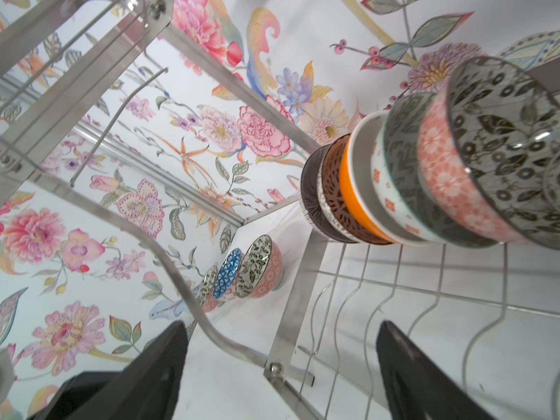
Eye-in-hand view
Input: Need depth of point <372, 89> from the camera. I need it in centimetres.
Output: Around 34.9cm
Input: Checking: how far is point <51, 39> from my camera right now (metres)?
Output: Around 0.476m
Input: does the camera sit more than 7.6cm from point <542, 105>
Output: Yes
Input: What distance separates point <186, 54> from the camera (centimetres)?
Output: Around 27.1cm
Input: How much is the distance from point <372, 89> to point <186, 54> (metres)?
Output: Around 0.263m
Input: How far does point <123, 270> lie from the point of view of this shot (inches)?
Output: Around 27.5in
